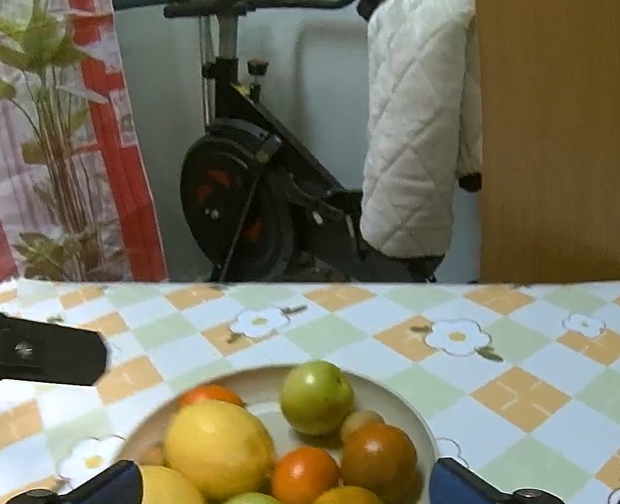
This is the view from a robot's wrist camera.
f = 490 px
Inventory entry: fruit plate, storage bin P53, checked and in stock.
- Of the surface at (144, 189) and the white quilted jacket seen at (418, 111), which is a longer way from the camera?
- The surface at (144, 189)
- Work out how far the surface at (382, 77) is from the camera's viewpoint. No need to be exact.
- Approximately 0.81m
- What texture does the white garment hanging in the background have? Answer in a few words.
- Quilted in a diamond pattern
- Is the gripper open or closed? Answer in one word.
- Open
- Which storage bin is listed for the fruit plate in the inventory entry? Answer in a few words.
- Bin P53
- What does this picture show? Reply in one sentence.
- A plate of assorted fruit sits on a patterned tablecloth in front of a gripper, with an exercise bike and a white garment in the background.
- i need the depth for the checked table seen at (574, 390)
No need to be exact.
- Approximately 0.32m
